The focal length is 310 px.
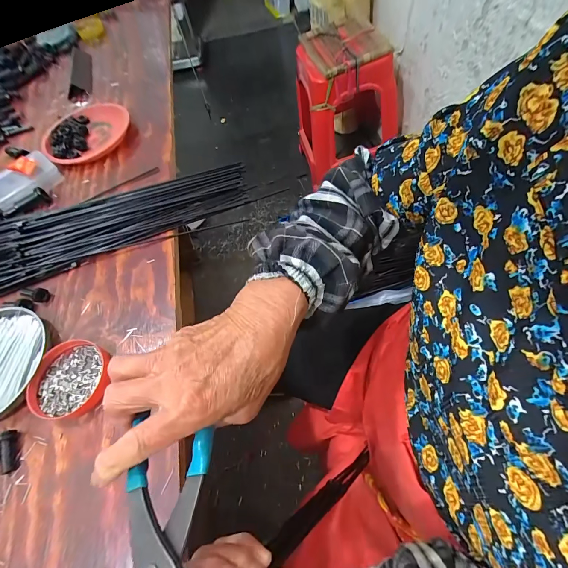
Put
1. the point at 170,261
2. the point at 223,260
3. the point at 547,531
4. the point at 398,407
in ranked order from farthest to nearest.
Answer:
1. the point at 223,260
2. the point at 170,261
3. the point at 398,407
4. the point at 547,531

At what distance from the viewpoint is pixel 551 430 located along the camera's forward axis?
159 mm

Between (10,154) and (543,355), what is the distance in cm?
77.6

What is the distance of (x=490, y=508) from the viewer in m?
0.19

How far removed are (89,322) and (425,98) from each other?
49.44 inches

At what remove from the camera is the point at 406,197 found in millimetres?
265

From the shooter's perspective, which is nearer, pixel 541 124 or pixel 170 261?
pixel 541 124

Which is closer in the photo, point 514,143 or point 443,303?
point 514,143

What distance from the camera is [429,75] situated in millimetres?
1019

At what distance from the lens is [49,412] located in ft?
1.03

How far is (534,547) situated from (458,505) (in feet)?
0.24

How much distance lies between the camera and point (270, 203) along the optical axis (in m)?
1.50

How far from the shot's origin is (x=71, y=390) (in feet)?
1.07

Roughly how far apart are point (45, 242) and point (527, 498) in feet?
1.79

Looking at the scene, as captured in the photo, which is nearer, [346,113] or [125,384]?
[125,384]

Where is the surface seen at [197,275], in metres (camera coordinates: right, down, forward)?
(-0.350, -0.035, 1.254)

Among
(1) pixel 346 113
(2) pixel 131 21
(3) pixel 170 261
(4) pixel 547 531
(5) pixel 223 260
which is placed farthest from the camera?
(1) pixel 346 113

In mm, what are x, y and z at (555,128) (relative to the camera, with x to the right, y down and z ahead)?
(143, -82, 163)

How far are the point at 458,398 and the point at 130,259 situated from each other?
395 millimetres

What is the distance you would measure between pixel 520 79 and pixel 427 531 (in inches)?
14.39

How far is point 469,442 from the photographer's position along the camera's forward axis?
0.20 meters

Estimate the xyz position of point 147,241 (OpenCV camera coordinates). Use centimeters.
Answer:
(-18.5, -5.8, 42.2)

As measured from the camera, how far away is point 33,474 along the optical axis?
29.6cm
